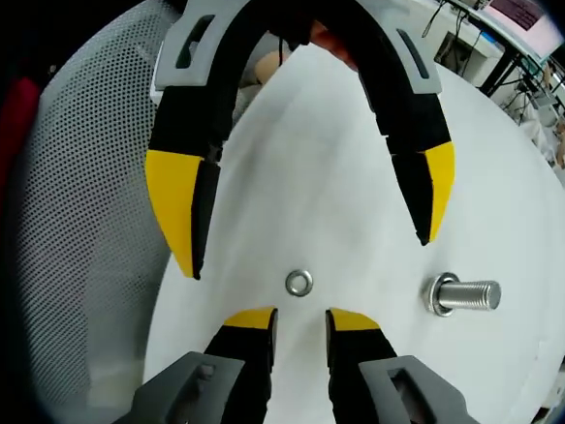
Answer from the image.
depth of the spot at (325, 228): 151 millimeters.
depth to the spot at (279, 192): 162 millimeters.
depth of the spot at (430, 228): 78 millimeters.
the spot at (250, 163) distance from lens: 171 millimeters.
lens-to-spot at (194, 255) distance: 72 millimeters.
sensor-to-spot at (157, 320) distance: 135 millimeters.
